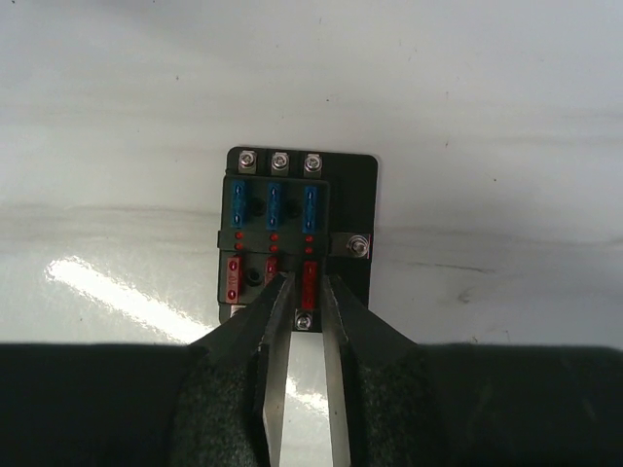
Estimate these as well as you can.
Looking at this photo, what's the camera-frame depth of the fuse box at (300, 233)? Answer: 165 millimeters
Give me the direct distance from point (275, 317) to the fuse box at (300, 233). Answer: 70 millimeters
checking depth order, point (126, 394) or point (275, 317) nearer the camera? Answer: point (126, 394)
